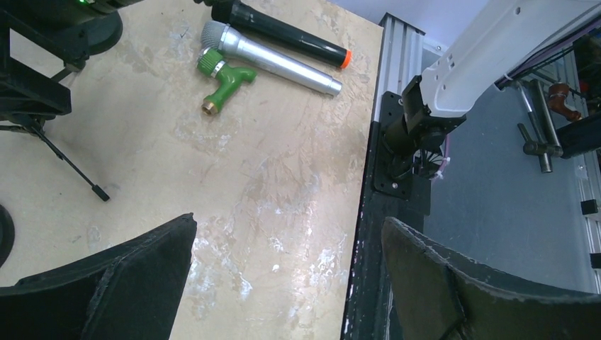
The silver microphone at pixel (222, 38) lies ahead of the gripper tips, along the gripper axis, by 0.365 m.
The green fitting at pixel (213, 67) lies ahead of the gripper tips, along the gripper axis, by 0.331 m.
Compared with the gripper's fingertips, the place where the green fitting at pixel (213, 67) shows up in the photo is higher.
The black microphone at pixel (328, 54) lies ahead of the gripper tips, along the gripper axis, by 0.426 m.
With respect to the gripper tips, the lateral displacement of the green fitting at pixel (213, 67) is 0.125 m left.
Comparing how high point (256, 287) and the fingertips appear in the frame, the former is lower.
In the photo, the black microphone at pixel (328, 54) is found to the right of the gripper.
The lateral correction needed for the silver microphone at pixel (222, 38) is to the left.
